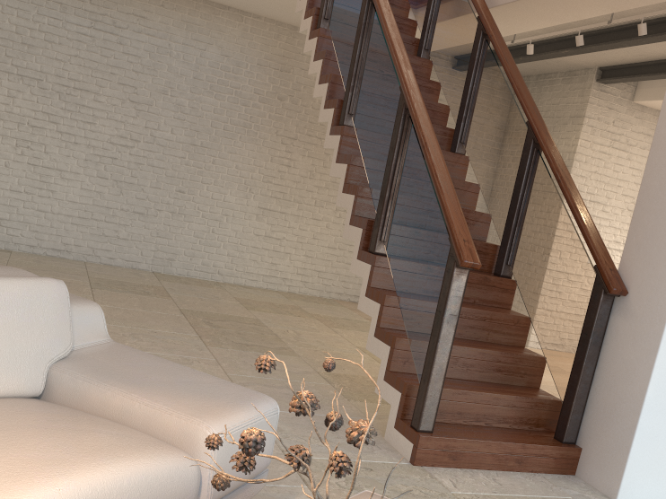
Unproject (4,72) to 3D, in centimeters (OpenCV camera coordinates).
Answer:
(-314, -167, 805)

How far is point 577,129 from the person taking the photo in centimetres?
846

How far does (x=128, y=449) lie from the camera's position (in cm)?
212

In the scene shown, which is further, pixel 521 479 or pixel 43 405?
pixel 521 479

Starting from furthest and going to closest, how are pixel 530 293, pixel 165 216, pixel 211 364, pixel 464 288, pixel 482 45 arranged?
1. pixel 165 216
2. pixel 482 45
3. pixel 211 364
4. pixel 530 293
5. pixel 464 288

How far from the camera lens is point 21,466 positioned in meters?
1.88

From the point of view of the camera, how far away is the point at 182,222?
8744 mm

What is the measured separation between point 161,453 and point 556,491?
7.70 feet

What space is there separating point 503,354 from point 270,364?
3.30 m

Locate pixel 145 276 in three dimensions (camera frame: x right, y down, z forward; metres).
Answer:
(-1.93, 0.30, 8.25)

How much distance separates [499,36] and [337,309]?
12.5ft

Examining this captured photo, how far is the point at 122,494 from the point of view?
6.51ft

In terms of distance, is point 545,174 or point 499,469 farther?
point 545,174

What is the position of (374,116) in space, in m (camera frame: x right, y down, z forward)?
(0.27, -0.84, 5.15)

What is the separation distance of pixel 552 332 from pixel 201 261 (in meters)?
5.20

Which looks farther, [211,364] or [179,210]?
[179,210]

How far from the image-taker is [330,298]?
940 centimetres

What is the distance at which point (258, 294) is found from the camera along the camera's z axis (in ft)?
28.0

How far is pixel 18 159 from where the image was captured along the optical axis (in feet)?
26.8

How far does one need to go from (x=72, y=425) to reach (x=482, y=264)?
343cm

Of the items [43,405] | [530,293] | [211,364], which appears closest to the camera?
[43,405]

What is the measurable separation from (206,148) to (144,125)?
67 centimetres

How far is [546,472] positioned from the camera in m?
4.02
